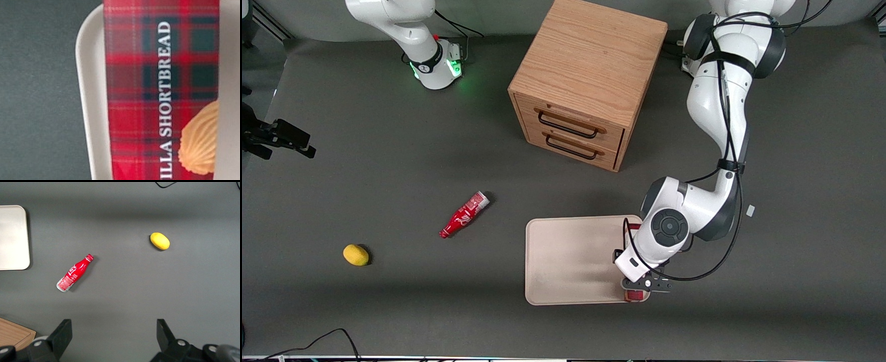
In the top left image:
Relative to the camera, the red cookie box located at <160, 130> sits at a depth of 12.4 cm.
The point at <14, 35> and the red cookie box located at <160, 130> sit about 15.6 cm from each other.
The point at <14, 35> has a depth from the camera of 24.7 cm.
